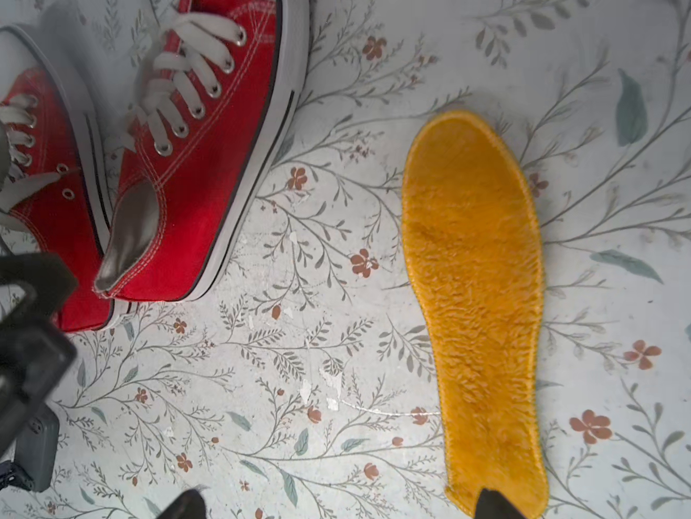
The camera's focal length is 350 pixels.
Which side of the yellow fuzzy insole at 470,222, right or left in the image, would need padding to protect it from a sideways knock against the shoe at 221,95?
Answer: left
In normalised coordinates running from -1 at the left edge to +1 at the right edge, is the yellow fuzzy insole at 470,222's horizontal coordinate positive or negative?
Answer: positive
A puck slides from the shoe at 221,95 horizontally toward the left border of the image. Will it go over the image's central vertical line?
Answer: no
